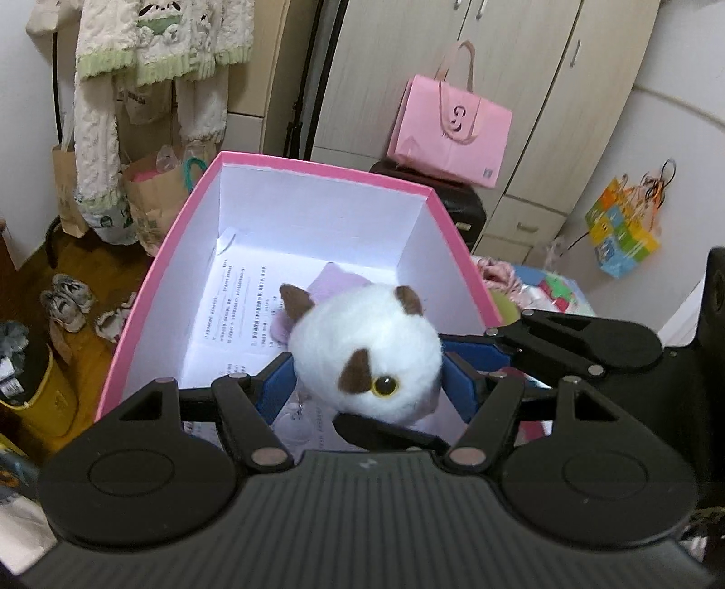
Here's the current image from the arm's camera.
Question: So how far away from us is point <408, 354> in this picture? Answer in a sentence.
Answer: It's roughly 13.0 cm from the lens.

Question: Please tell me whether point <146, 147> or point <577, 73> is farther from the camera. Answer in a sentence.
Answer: My answer is point <146, 147>.

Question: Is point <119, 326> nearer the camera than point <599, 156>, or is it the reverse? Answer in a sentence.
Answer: Point <119, 326> is closest.

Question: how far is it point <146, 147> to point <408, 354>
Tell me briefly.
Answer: Somewhere around 130.0 cm.

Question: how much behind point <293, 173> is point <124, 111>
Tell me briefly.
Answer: Approximately 59.6 cm.

